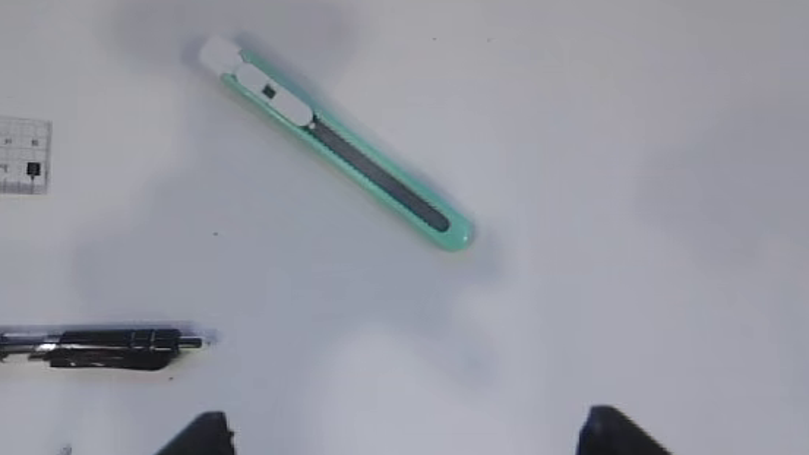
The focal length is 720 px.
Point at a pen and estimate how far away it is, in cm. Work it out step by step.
Position in the image: (133, 350)
Opposite edges: (70, 331), (70, 367)
Size in the image = 367 − 331 = 36 px
True size ≈ 1.4 cm
Depth = focal length × true size / size in the image = 720 × 1.4 / 36 = 28.0 cm
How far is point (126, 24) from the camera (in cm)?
29.2
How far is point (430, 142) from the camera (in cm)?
29.3
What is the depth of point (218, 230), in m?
0.288
